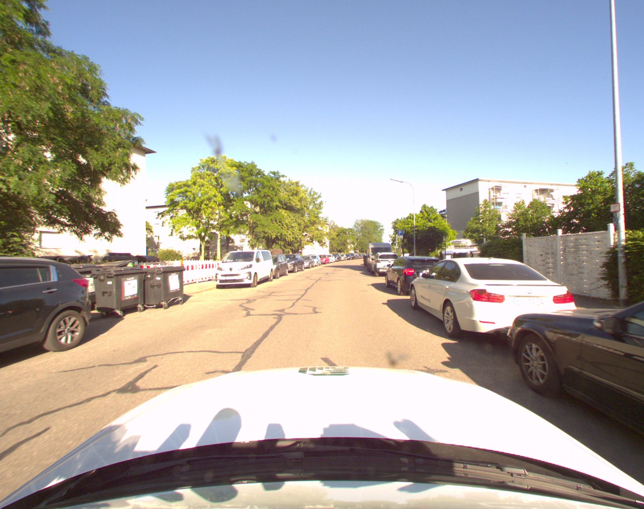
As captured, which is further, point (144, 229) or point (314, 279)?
point (144, 229)

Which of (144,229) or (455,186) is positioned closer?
(144,229)

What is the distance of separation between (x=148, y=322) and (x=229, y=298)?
3.98m

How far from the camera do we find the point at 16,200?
872cm

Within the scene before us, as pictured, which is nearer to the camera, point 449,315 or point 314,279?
point 449,315

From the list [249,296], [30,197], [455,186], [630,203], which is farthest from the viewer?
[455,186]

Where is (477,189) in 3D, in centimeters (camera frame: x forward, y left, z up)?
(6531, -3279, 1350)

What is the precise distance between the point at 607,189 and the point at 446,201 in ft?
138

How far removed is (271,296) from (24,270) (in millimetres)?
7187

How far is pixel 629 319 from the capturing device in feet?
8.36

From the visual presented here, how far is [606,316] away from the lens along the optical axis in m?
2.57

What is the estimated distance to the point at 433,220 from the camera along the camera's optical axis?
33111 mm

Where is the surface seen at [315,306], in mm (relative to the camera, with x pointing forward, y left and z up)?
(8816, 193, -1462)

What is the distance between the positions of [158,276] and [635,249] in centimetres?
1220

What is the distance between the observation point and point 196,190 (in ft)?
128

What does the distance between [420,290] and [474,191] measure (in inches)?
2647

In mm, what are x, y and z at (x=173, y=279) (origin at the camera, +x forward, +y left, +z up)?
(9834, 4744, -800)

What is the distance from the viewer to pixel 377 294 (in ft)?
36.9

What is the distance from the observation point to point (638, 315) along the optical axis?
246 centimetres

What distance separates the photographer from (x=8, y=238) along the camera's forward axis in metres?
8.65

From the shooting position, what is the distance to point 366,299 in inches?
393

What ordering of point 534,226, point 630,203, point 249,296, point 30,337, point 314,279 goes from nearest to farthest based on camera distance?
point 30,337
point 249,296
point 314,279
point 630,203
point 534,226

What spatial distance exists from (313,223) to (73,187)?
6017cm
